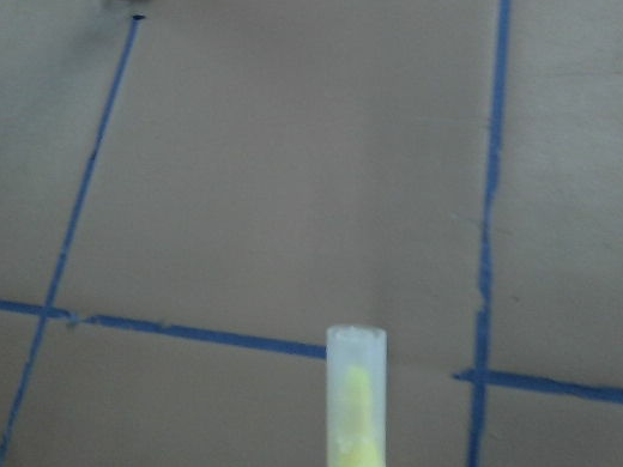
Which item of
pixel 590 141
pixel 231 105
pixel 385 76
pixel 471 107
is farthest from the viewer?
pixel 231 105

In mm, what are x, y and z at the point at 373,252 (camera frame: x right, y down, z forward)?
(50, 15, 447)

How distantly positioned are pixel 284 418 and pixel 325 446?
3.7 cm

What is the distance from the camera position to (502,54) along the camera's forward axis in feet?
1.543

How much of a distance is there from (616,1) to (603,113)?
106mm

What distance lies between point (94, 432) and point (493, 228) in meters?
0.368

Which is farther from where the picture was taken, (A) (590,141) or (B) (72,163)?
(B) (72,163)

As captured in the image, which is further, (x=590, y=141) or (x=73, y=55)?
(x=73, y=55)

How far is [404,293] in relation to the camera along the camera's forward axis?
0.428 metres

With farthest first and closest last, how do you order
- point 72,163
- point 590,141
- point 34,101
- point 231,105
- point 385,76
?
point 34,101
point 72,163
point 231,105
point 385,76
point 590,141

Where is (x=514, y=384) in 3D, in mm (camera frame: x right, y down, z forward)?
(139, 104, 383)

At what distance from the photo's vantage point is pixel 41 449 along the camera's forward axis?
0.480 meters

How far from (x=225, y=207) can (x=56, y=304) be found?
189 millimetres

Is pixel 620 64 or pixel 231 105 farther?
pixel 231 105

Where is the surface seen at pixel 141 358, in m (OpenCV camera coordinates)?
(-0.146, 0.108, 0.479)

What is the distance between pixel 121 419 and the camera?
46.6 centimetres

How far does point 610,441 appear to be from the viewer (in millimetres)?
355

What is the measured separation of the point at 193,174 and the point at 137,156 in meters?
0.074

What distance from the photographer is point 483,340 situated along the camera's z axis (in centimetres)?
39.9

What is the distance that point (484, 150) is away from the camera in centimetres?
44.7

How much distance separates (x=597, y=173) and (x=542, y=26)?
0.142 metres

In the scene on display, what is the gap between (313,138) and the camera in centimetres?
50.1

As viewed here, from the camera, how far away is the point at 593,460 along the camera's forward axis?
355 mm
